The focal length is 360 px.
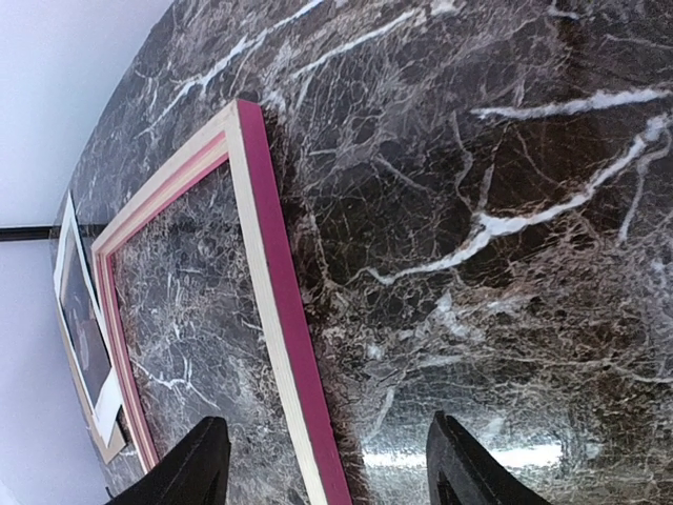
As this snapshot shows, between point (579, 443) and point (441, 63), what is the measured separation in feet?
0.559

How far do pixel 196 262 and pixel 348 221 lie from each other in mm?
142

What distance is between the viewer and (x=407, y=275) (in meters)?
0.155

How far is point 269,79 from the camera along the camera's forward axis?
0.202 meters

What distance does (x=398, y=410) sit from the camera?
0.161 m

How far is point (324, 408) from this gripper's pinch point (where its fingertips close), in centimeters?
9.9

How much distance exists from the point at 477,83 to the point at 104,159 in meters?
0.456

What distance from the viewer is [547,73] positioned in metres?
0.109

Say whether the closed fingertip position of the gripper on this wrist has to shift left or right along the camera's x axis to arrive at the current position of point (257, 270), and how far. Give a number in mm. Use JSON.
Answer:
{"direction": "left", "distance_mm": 37}

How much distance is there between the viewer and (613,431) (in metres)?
0.098

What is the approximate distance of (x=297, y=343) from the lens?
184 mm

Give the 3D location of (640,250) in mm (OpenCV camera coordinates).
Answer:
(111, -1, 94)

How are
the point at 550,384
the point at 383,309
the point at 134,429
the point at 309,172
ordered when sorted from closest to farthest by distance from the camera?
the point at 550,384, the point at 383,309, the point at 309,172, the point at 134,429

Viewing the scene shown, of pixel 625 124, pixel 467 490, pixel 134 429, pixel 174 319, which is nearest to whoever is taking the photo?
pixel 467 490

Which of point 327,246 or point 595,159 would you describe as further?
point 327,246

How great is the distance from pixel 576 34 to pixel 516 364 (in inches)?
5.28

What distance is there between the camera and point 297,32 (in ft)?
0.611

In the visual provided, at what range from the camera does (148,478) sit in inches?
2.36

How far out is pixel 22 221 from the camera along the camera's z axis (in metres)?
0.700

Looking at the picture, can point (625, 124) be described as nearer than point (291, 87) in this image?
Yes

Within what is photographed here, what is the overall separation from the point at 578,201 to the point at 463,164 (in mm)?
49

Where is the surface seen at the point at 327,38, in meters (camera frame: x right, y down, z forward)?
(0.000, -0.117, 0.173)

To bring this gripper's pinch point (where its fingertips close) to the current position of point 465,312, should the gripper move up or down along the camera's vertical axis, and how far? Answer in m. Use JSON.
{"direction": "up", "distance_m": 0.027}

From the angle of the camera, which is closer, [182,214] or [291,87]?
[291,87]

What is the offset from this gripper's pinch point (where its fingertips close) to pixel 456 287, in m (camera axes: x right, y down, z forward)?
(0.053, -0.038, 0.048)

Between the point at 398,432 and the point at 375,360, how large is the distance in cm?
4.0

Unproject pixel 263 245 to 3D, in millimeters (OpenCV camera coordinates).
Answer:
(-33, -4, 184)
